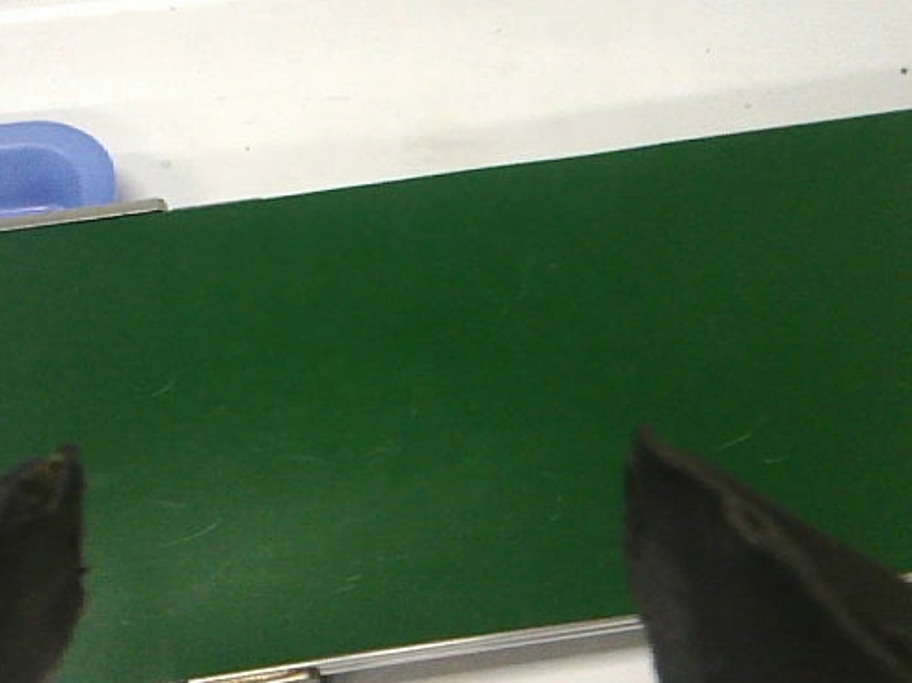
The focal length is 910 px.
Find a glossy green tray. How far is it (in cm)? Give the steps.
Position in the image: (352, 408)
Edge pixels: (413, 181), (473, 635)
Size in pixels = √((473 − 413)² + (635 − 181)²) = 458 px
Actual size ≈ 14.3 cm
Distance from the camera = focal length × actual size ÷ size in pixels = 910 × 14.3 ÷ 458 = 28.4 cm
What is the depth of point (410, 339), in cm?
27.7
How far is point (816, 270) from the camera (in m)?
0.28
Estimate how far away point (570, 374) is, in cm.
26.9
